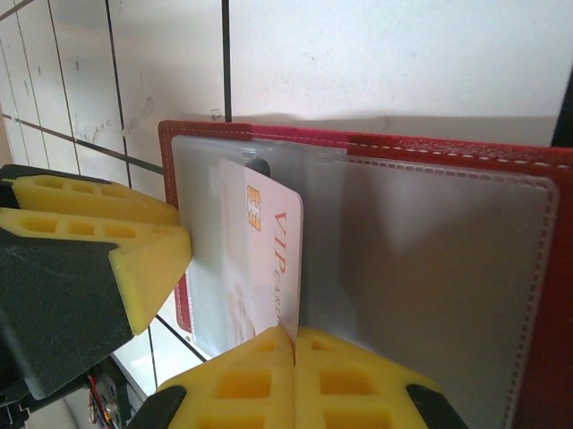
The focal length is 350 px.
Query: Check if the white credit card at (x=273, y=258) is closer to camera than pixel (x=500, y=72). Return a boolean.
Result: false
Query: Estimate how far from the lens pixel (x=238, y=363) is. Answer in cm.
Result: It's roughly 7.2 centimetres from the lens.
Query: What depth would a depth sensor at the camera report for pixel (x=462, y=388), in cm?
Result: Maybe 8.1 centimetres.
